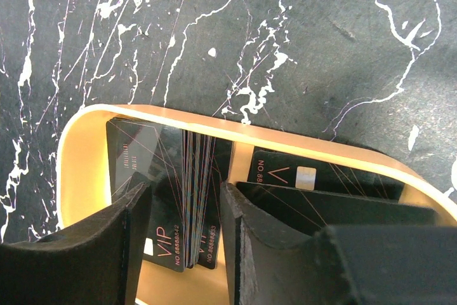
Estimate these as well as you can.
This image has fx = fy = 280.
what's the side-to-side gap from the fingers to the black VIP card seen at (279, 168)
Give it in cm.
4.8 right

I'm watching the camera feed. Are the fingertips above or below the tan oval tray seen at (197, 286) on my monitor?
above

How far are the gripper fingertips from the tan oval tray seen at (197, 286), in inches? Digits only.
2.4

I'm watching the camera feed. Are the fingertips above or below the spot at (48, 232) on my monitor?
above

